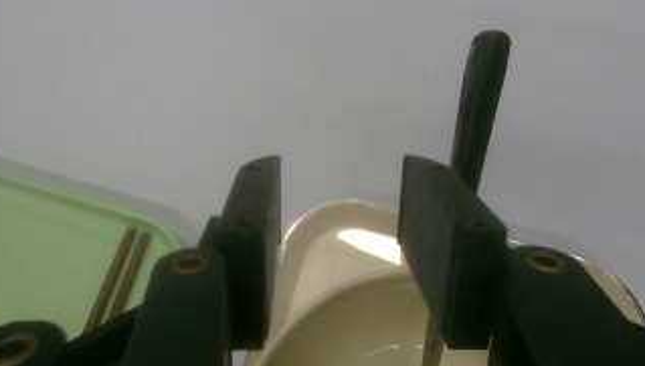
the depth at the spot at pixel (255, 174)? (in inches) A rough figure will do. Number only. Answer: 4
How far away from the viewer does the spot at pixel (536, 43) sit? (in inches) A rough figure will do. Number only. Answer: 9
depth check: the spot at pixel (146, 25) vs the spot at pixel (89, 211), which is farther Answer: spot at pixel (146, 25)
